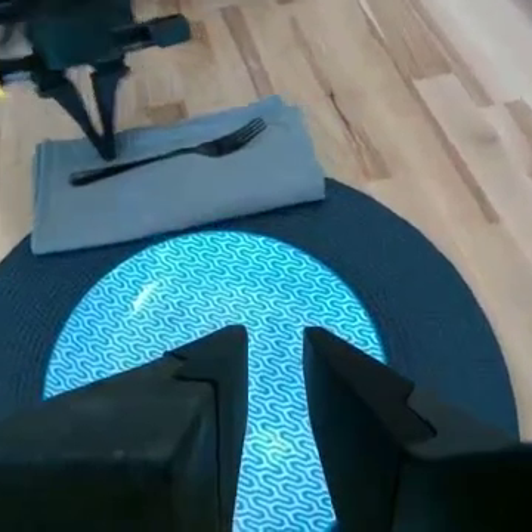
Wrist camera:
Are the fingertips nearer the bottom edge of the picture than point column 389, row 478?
no

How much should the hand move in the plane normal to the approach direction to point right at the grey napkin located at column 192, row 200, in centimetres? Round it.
4 centimetres to the left, 3 centimetres down

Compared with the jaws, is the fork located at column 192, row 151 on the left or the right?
left

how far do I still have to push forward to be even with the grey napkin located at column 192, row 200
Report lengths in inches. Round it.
12 inches

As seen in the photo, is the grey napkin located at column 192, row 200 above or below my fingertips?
above

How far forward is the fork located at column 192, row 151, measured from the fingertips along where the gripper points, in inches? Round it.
13 inches

